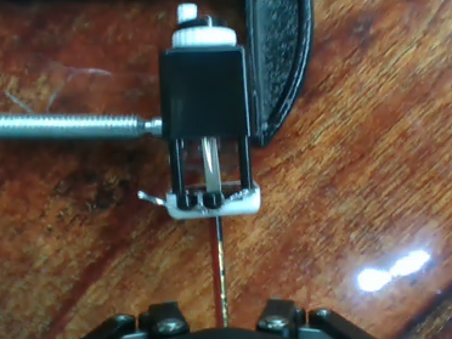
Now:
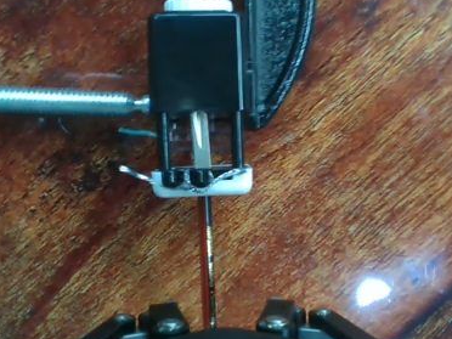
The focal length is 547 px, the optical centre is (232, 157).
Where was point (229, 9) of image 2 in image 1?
[233, 41]
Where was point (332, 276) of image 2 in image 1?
[335, 281]
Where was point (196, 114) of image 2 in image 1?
[206, 139]
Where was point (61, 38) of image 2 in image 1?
[71, 65]
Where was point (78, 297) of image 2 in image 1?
[95, 308]
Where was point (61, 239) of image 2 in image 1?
[77, 255]
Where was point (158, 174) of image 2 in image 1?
[173, 198]
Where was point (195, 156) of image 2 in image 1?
[206, 178]
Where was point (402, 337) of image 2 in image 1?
[402, 336]
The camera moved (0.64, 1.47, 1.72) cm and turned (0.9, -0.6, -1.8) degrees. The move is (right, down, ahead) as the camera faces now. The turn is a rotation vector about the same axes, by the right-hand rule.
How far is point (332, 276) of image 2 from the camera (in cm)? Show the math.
Same point in image 1: (335, 281)
Lens distortion: small
Corrected for the turn = (335, 281) rotated by (-0.9, 0.6, 1.8) degrees = (337, 294)
Disparity in y = 294 - 276 = 18 px
Pixels from centre = 294 - 157 = 137 px
Depth = (focal length * move down - pixels from centre * move ahead) / disparity = (547 * 1.47 - 137 * 1.72) / 18 = (804.09 - 235.64) / 18 = 568.45 / 18 = 31.6 cm
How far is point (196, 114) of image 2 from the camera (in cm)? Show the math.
Same point in image 1: (206, 139)
Lens distortion: small
Corrected for the turn = (206, 139) rotated by (-0.9, 0.6, 1.8) degrees = (212, 147)
Disparity in y = 147 - 114 = 33 px
Pixels from centre = 147 - 157 = -10 px
Depth = (focal length * move down - pixels from centre * move ahead) / disparity = (547 * 1.47 - (-10) * 1.72) / 33 = (804.09 - (-17.2)) / 33 = 821.29 / 33 = 24.9 cm
